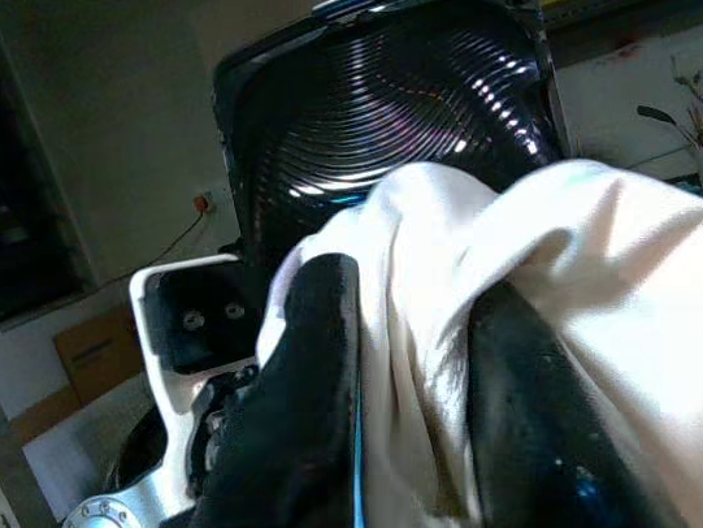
farther object (the surface at (355, 87) | the surface at (420, 449)) = surface at (355, 87)
distance from camera to the surface at (387, 351) (millimeters) = 77
depth at the surface at (398, 450) (millimeters) = 72
camera-to-surface at (461, 366) distance (millimeters) = 76
camera range to the surface at (351, 31) (millimeters) = 674
distance between the surface at (420, 449) and the surface at (398, 450) (millimeters) = 4
the surface at (351, 174) observed depth (millimeters) = 723
Distance (the surface at (387, 351), the surface at (351, 174)) (millimeters) = 660
